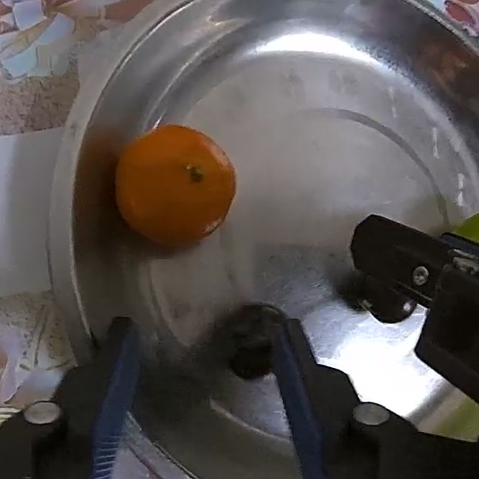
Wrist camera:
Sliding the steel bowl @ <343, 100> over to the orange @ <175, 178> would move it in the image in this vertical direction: down.
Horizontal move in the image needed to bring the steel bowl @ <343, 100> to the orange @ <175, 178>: left.
